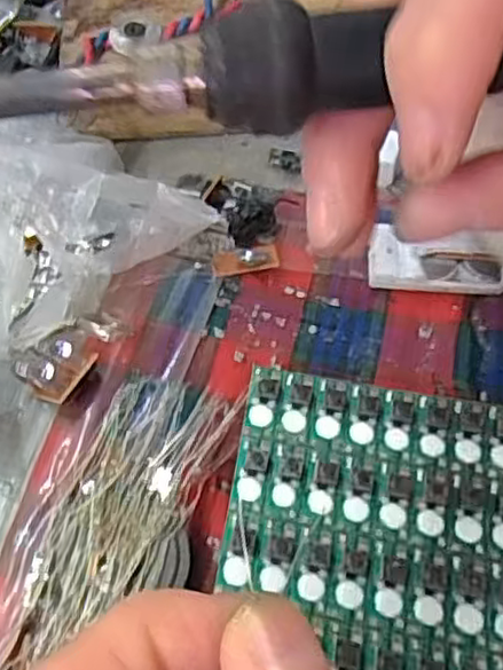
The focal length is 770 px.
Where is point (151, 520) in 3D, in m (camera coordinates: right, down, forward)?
(-0.028, 0.050, 0.209)

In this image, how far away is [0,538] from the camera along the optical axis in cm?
22.2

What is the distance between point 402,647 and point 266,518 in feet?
0.145

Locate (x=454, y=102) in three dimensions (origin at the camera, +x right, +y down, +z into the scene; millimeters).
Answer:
(31, -36, 121)

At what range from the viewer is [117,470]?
214mm

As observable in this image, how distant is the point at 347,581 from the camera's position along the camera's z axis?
0.664ft

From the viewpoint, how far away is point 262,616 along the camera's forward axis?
0.377 feet

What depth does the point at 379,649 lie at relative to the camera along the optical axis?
0.636 ft

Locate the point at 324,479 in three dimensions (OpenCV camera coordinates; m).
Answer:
(0.019, 0.039, 0.216)

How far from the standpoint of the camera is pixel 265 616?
11.5 cm

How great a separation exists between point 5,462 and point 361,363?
0.117 meters

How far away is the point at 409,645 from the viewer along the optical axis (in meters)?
0.195

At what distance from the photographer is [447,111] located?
0.122 metres

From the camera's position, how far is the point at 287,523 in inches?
8.22

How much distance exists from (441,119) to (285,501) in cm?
12.1

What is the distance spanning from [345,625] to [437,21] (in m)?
0.143

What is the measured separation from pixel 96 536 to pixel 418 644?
0.275ft
